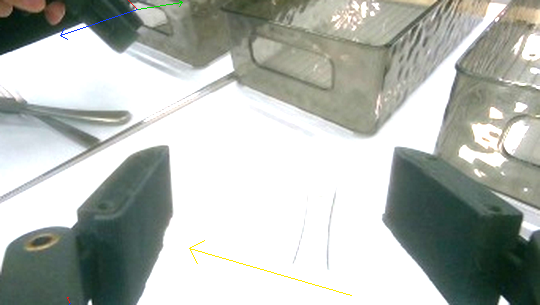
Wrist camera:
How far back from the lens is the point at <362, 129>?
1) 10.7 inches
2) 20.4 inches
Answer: 1
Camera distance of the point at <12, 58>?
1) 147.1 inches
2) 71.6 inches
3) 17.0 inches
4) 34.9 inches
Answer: 3
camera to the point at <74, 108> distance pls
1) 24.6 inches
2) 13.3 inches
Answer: 2
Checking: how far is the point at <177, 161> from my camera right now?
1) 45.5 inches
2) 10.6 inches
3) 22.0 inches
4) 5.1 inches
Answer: 2
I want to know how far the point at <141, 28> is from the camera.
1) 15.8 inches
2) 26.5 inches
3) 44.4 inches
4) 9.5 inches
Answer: 1
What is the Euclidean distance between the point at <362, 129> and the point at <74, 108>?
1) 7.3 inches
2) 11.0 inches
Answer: 2
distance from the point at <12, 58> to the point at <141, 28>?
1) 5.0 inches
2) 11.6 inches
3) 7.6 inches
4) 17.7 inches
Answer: 3
